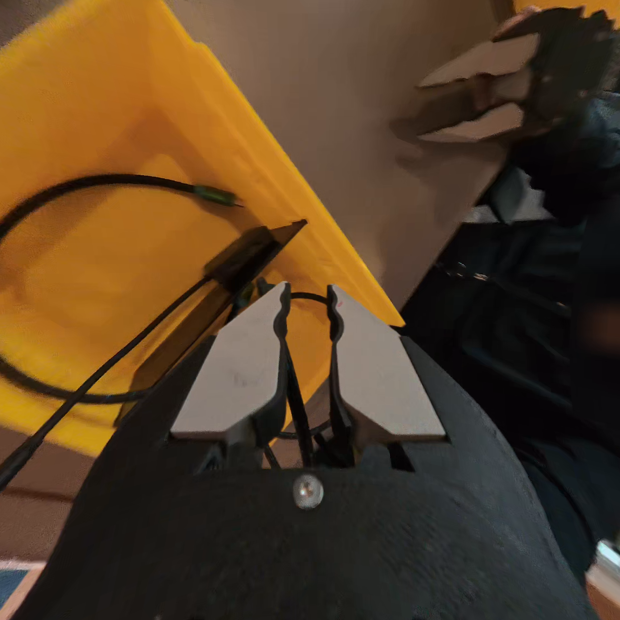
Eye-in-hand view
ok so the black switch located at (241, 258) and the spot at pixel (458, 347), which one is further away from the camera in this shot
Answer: spot at pixel (458, 347)
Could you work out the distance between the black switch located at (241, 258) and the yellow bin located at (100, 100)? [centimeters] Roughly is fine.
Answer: 13
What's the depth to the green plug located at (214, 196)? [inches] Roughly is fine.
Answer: 9
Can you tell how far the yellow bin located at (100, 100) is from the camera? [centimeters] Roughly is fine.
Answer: 16
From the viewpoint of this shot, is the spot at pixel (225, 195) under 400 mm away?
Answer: yes
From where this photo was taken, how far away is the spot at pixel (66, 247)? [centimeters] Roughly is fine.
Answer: 20
